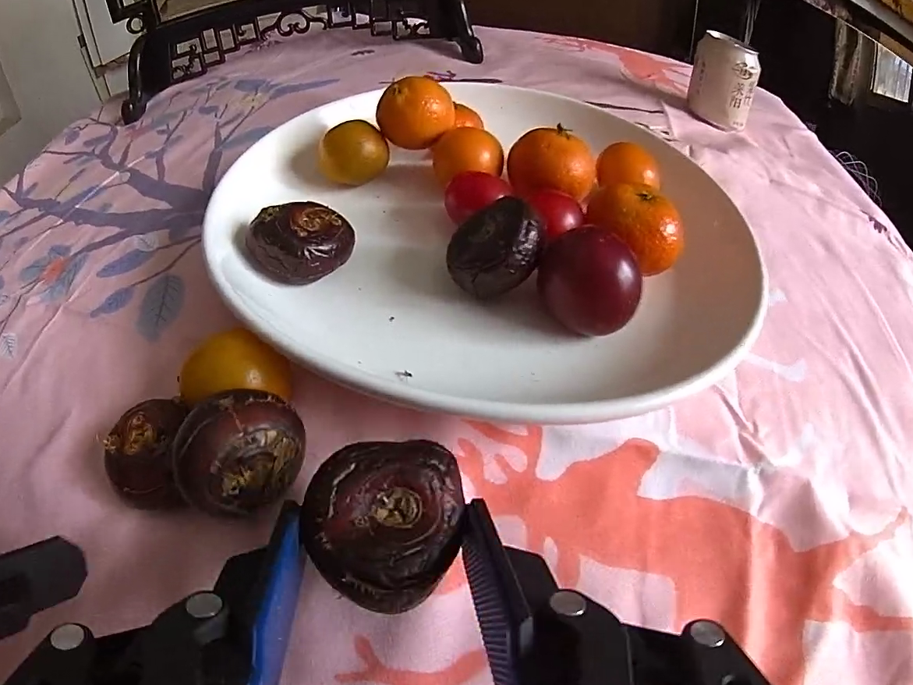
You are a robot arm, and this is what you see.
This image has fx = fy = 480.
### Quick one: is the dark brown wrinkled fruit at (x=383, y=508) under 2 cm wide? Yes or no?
No

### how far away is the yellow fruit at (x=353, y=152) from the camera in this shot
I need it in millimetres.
221 mm.

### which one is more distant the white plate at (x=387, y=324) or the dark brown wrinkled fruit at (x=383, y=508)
The white plate, by depth.

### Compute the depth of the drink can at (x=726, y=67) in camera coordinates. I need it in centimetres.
Roughly 26.8 cm.

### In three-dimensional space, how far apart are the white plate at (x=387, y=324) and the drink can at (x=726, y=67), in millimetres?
Looks like 404 mm.

